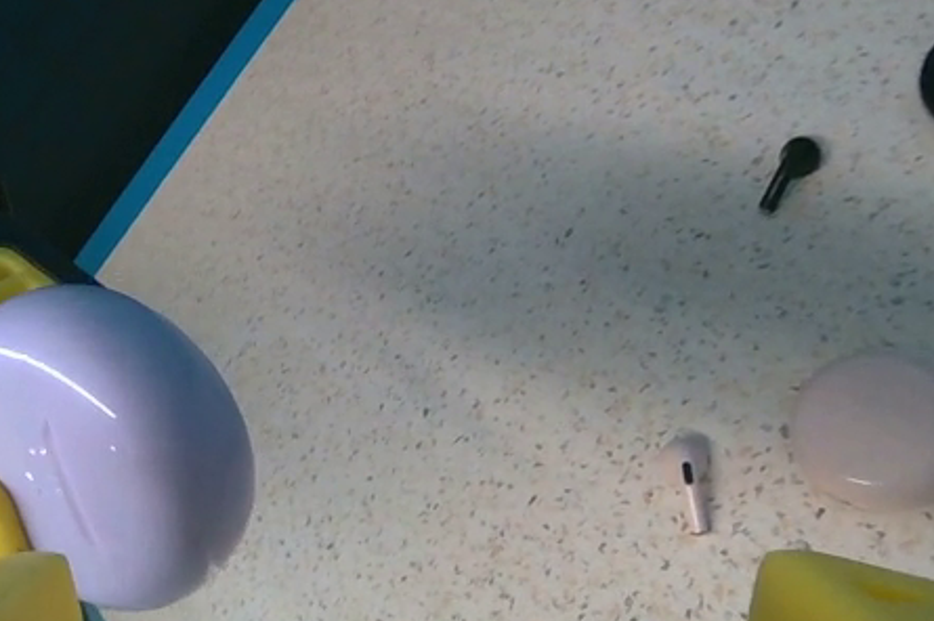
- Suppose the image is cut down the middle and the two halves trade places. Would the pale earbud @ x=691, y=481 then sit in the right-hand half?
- No
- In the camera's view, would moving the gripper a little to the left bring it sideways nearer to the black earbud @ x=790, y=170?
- No
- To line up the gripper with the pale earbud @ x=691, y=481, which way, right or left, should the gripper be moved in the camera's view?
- Right
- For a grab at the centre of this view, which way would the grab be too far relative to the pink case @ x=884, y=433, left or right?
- Left
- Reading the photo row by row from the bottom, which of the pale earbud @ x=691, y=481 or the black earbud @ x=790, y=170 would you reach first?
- The pale earbud
